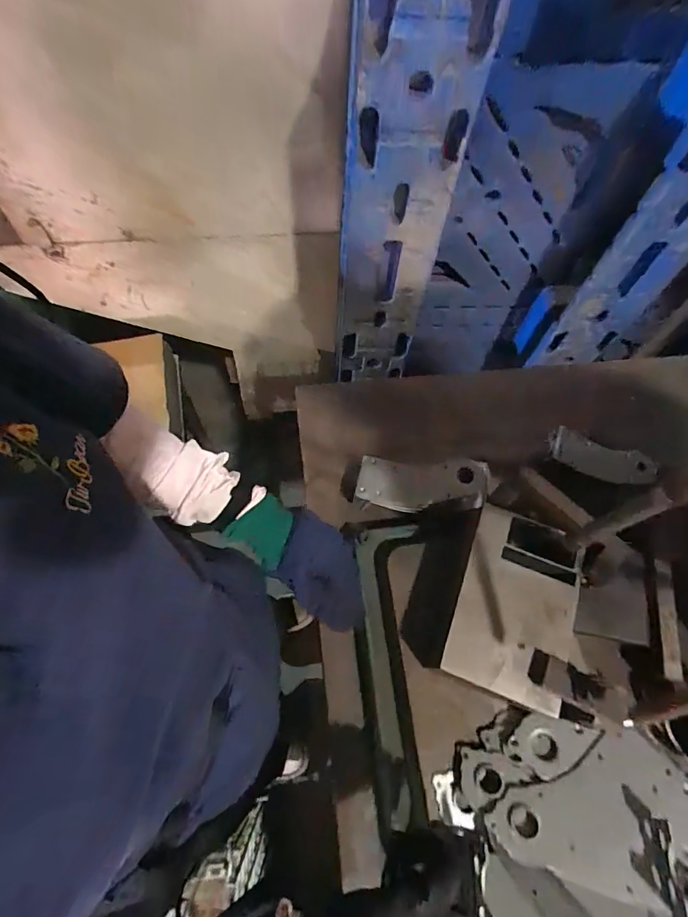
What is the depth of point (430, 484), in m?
0.607
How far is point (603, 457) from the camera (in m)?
0.675
